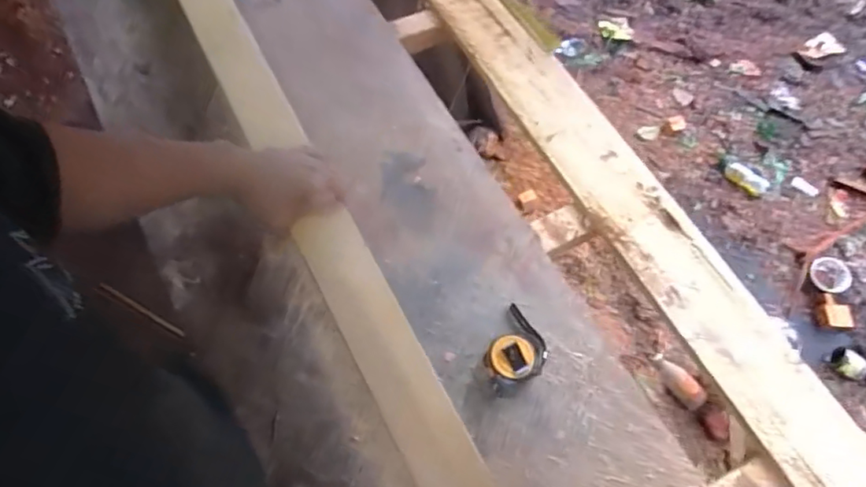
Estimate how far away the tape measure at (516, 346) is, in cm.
69.7
